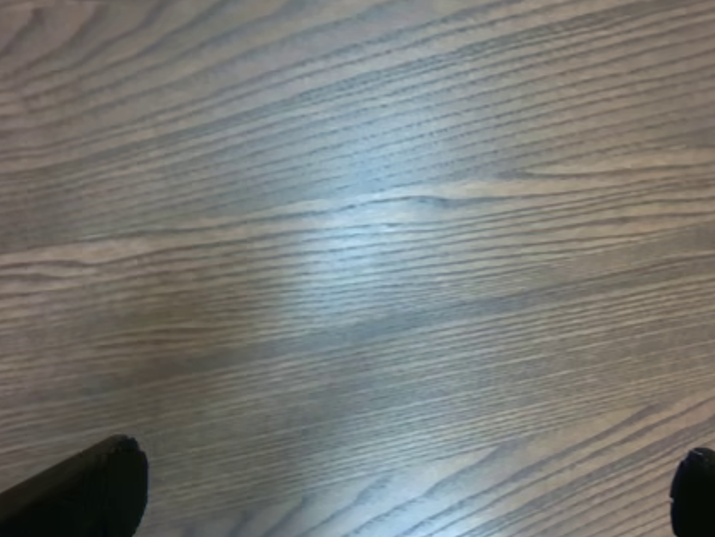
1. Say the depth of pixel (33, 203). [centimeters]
30.2 cm.
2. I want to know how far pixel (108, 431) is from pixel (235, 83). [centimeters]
19.9 cm.
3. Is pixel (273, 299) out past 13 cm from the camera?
Yes.
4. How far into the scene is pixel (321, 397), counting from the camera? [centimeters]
32.1 cm.
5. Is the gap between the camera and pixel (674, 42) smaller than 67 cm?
Yes.
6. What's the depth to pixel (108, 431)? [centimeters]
30.7 cm.
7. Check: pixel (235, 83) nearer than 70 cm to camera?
Yes.
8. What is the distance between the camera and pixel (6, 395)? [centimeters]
30.2 cm.
